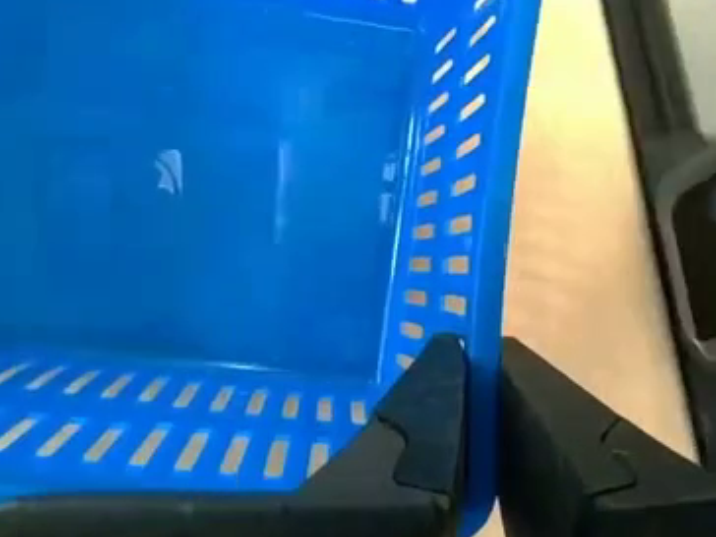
<question>How far is it from pixel (242, 81) over to pixel (315, 339)?
A: 66.4 centimeters
B: 14.2 centimeters
C: 6.6 centimeters
D: 30.7 centimeters</question>
<answer>C: 6.6 centimeters</answer>
<question>How far is it from pixel (258, 372) over to pixel (425, 421)?
A: 4.1 centimeters
B: 8.3 centimeters</question>
<answer>B: 8.3 centimeters</answer>
<question>How far is it from pixel (46, 87) over to pixel (683, 152)?
A: 16.5 centimeters
B: 8.9 centimeters</question>
<answer>A: 16.5 centimeters</answer>
<question>Give me the depth of pixel (46, 87).
A: 16.1 centimeters
B: 9.9 centimeters
C: 6.1 centimeters
D: 26.0 centimeters</question>
<answer>A: 16.1 centimeters</answer>
<question>Camera distance of pixel (425, 421)?
A: 7.3 centimeters
B: 71.2 centimeters
C: 33.3 centimeters
D: 15.6 centimeters</question>
<answer>A: 7.3 centimeters</answer>
<question>What depth would a depth sensor at the camera report for pixel (683, 152)?
A: 11.4 centimeters
B: 16.6 centimeters
C: 24.3 centimeters</question>
<answer>B: 16.6 centimeters</answer>
<question>What depth would a depth sensor at the camera report for pixel (242, 81)?
A: 27.7 centimeters
B: 16.0 centimeters</question>
<answer>B: 16.0 centimeters</answer>
<question>Could you estimate how far pixel (258, 372) is from the camera?
A: 29.1 centimeters
B: 15.1 centimeters
C: 56.0 centimeters
D: 7.8 centimeters</question>
<answer>B: 15.1 centimeters</answer>
